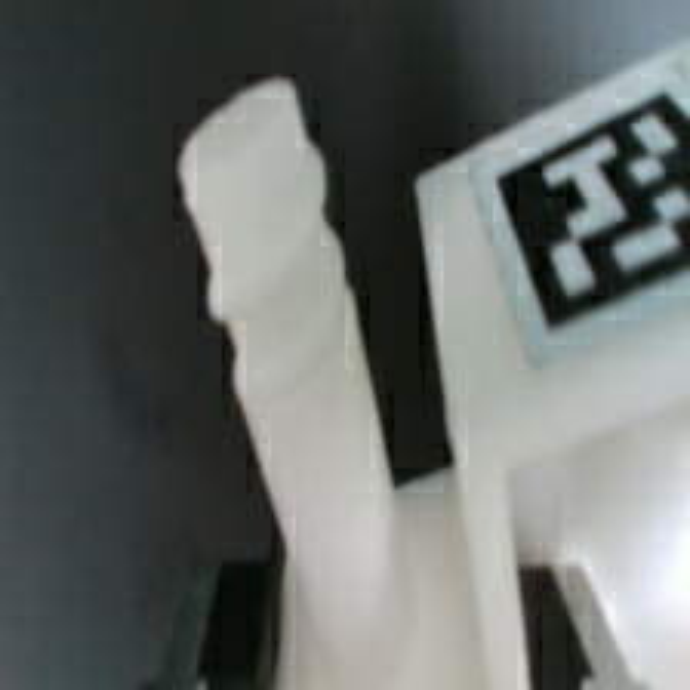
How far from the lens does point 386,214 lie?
0.114 m

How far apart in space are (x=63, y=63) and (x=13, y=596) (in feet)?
0.264

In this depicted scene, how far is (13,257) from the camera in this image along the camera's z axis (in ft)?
0.379

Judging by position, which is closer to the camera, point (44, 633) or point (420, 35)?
point (420, 35)

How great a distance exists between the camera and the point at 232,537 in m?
0.127

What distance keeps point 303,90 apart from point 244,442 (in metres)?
0.051

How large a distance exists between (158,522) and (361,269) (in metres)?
0.064

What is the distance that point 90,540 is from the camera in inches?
5.01

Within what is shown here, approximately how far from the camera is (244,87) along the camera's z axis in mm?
109

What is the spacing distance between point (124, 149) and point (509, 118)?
0.087 m

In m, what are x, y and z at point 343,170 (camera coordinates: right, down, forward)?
(-0.001, -0.022, 0.112)

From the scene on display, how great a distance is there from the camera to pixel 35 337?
4.67 inches

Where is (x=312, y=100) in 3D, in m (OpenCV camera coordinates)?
(-0.008, -0.030, 0.109)

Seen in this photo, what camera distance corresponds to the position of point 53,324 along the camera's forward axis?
0.388ft

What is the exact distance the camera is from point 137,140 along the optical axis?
111 millimetres

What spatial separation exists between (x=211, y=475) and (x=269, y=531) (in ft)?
0.056

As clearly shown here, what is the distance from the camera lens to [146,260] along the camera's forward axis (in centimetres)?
11.6

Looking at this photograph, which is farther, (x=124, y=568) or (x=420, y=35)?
(x=124, y=568)

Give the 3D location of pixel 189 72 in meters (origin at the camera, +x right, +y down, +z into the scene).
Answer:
(-0.036, -0.033, 0.109)
